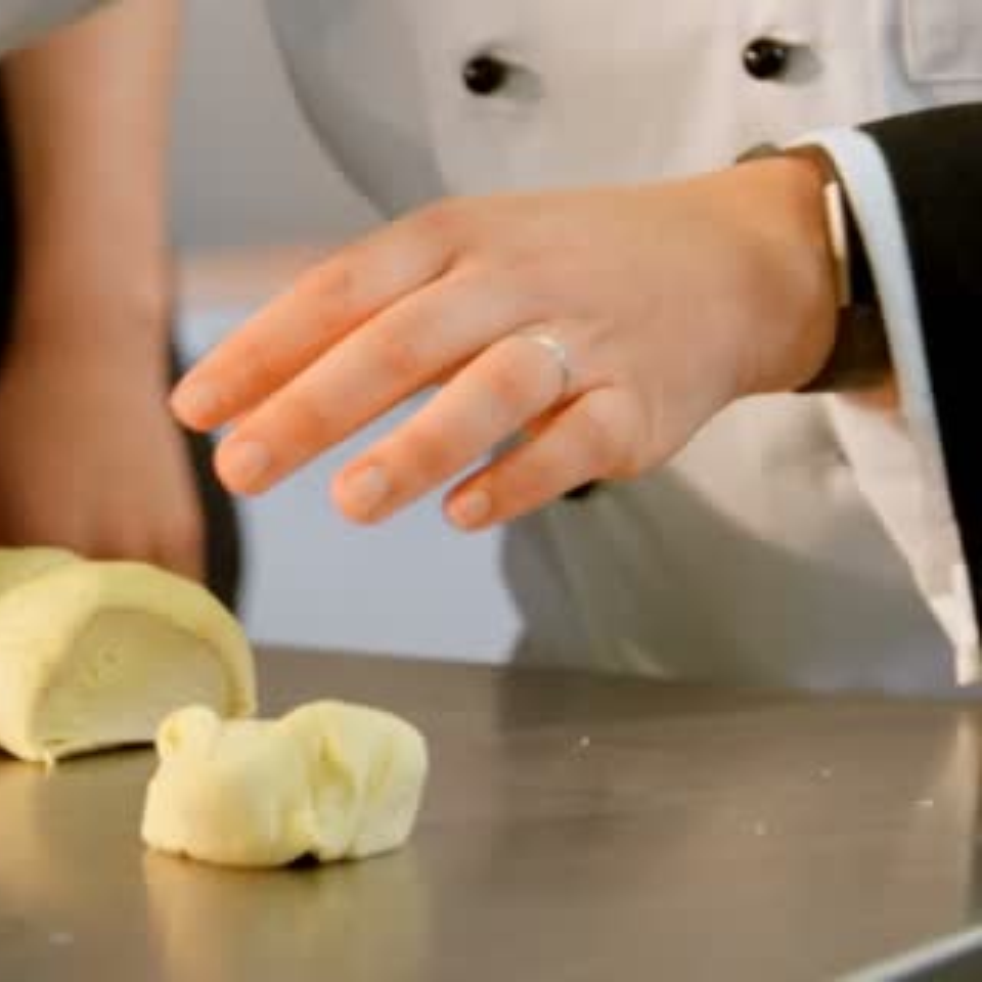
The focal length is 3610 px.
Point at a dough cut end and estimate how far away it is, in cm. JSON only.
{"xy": [283, 787], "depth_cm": 90.2}
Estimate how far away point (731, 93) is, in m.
1.259
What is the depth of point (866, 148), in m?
1.021
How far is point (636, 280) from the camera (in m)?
0.997
